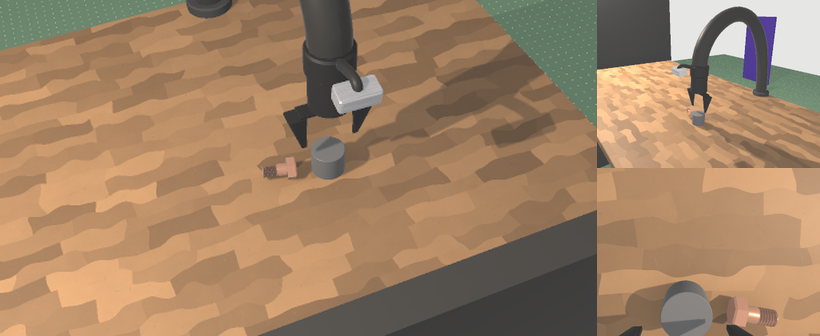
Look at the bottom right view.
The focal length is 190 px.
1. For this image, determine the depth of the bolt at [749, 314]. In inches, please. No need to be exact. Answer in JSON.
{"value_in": 8}
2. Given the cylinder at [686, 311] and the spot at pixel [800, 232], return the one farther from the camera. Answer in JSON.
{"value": "spot at pixel [800, 232]"}
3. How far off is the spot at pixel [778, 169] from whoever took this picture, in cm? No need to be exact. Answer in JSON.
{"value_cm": 22}
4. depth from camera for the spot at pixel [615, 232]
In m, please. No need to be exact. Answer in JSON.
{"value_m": 0.21}
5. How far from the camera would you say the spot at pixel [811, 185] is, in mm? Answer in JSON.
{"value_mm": 232}
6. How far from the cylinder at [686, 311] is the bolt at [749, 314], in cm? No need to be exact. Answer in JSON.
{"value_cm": 7}
